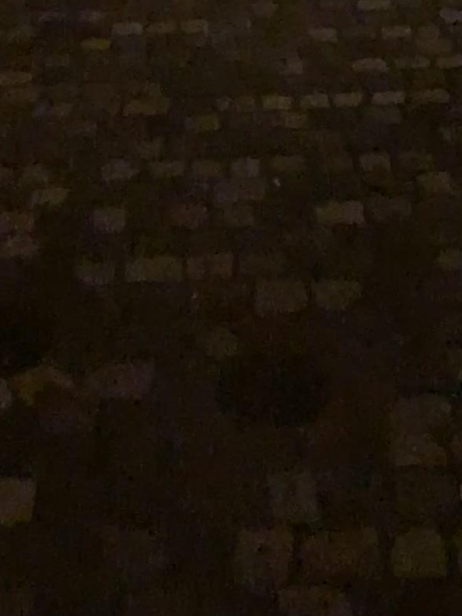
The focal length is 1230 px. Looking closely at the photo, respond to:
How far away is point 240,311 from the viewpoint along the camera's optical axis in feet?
7.00

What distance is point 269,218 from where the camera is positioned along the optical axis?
7.82ft

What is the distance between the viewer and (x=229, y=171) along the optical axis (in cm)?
255

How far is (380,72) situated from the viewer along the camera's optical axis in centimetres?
294

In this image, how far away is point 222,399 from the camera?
1.94 m

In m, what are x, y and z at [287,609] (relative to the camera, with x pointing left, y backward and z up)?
(-0.07, -1.58, -0.38)

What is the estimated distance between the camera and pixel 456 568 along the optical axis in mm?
1622

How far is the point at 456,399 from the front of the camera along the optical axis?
191 centimetres

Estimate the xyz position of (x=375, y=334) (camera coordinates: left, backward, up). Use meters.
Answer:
(-0.24, -2.06, -0.04)

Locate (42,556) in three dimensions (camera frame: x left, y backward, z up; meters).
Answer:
(0.25, -1.67, -0.33)

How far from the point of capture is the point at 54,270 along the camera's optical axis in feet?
7.44

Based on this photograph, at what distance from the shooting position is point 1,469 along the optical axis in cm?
182
